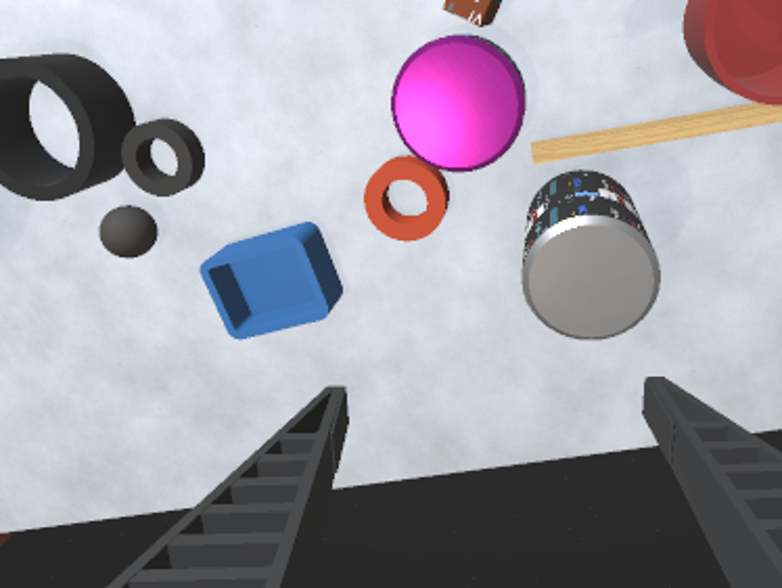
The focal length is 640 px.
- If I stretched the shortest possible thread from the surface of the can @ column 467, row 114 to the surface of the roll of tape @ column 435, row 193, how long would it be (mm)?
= 6
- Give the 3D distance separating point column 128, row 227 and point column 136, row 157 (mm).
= 50
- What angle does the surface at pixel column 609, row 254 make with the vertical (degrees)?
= 90
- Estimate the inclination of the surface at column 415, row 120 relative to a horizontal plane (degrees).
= 0
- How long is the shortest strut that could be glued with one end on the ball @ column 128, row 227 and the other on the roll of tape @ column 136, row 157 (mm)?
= 17
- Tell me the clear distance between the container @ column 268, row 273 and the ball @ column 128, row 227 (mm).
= 46
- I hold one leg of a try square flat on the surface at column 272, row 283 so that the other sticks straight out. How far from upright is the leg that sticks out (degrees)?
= 0
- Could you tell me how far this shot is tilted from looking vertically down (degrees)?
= 28
